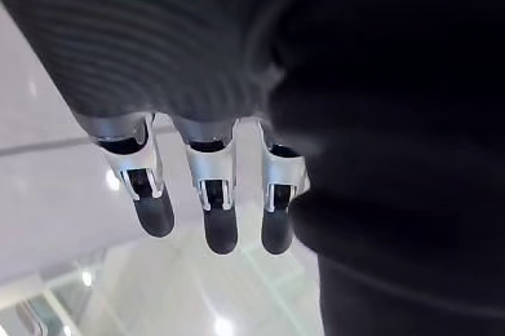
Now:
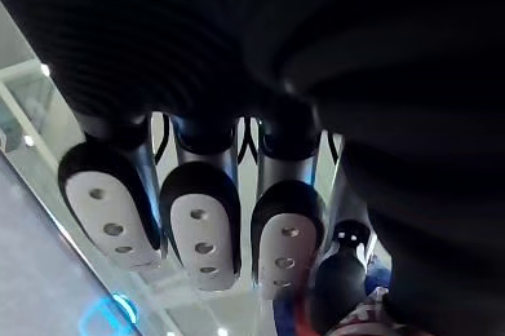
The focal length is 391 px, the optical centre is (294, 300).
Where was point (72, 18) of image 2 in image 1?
on the gripper
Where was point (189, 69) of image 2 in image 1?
on the gripper
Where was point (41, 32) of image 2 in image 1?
on the gripper
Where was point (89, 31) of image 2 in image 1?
on the gripper
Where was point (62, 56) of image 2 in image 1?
on the gripper
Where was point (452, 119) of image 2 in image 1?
on the gripper
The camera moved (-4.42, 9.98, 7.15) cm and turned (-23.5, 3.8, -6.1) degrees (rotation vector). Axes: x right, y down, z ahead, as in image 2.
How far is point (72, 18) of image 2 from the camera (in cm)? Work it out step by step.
Match in image 1: it moves with the camera, so can't triangulate
Depth by eye ≈ 5.5 cm
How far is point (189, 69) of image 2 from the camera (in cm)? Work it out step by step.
Match in image 1: it moves with the camera, so can't triangulate
Depth by eye ≈ 6.3 cm
